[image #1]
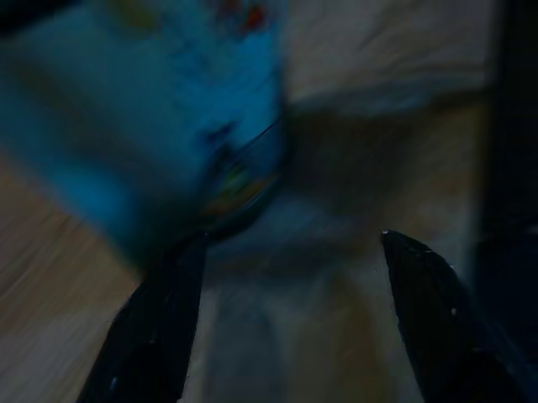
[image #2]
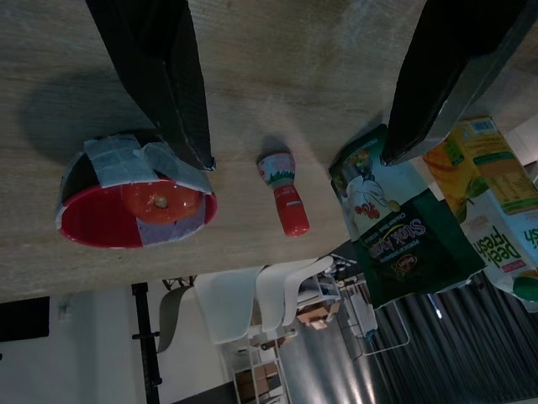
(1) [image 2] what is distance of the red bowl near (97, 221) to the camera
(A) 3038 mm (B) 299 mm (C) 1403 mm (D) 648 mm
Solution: (B) 299 mm
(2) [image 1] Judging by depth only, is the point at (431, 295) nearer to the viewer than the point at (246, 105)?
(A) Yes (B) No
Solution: (A) Yes
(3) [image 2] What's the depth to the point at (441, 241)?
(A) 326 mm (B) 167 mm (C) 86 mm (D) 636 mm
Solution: (A) 326 mm
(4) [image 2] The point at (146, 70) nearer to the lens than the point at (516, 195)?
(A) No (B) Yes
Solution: (B) Yes
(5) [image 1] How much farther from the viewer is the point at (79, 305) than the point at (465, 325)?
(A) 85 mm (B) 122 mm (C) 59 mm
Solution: (C) 59 mm
